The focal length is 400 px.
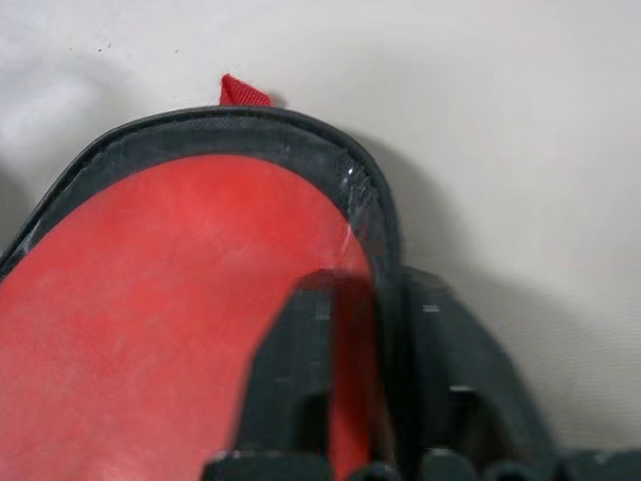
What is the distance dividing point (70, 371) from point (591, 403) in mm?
137

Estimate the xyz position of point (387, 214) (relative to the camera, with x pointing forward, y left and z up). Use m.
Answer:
(0.098, -0.018, 0.006)

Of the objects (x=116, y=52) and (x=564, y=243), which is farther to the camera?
(x=116, y=52)

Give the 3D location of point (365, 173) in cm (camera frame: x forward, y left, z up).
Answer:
(10.9, -1.4, 1.8)

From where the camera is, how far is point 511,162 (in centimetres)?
11.9

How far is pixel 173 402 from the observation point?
0.102 meters

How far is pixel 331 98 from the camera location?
0.150 metres

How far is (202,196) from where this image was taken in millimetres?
129

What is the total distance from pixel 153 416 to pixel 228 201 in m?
0.064

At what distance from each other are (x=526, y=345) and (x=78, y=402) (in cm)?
12.1

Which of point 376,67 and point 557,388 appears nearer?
point 557,388

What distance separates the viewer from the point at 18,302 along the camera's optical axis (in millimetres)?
133

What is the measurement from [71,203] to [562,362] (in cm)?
17.2

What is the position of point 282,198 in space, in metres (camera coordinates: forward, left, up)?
(0.118, 0.010, 0.012)

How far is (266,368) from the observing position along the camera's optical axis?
0.065 metres

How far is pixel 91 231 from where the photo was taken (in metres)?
0.138

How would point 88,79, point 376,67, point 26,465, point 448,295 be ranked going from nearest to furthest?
point 448,295, point 26,465, point 376,67, point 88,79

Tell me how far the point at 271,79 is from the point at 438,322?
13.0 centimetres

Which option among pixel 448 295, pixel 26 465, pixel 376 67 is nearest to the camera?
pixel 448 295

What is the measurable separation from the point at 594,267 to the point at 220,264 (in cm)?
10.1

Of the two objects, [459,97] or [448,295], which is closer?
[448,295]

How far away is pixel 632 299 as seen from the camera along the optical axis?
0.095 metres

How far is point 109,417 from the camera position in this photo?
10.5cm
